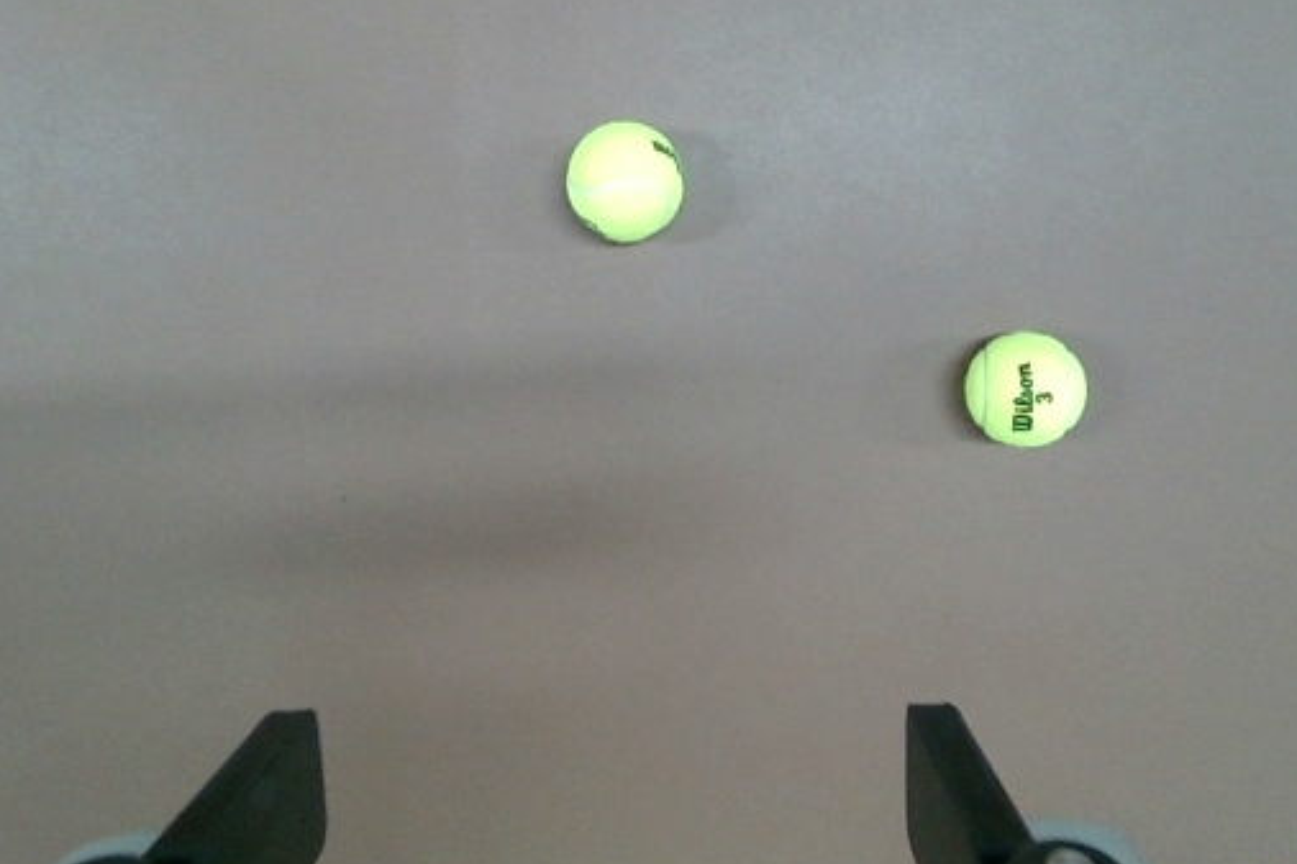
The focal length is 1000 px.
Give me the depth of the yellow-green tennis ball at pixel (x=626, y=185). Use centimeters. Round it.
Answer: 55 centimeters
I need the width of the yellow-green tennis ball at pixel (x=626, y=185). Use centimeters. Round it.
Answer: 6 centimeters
